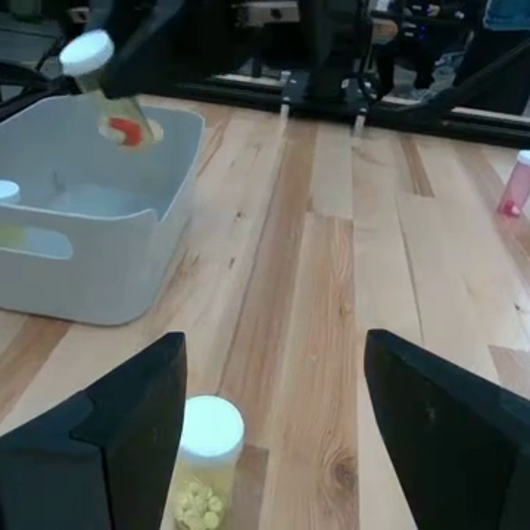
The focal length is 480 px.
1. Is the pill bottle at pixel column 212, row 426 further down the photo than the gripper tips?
Yes.
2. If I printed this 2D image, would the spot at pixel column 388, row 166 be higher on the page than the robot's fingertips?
Yes.
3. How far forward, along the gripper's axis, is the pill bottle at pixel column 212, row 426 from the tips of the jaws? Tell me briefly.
About 0.055 meters, forward only.
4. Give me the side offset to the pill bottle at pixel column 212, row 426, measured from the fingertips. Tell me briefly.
About 0.020 meters left, I think.
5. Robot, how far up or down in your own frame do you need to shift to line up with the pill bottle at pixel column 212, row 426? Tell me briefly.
It's 0.063 meters down.
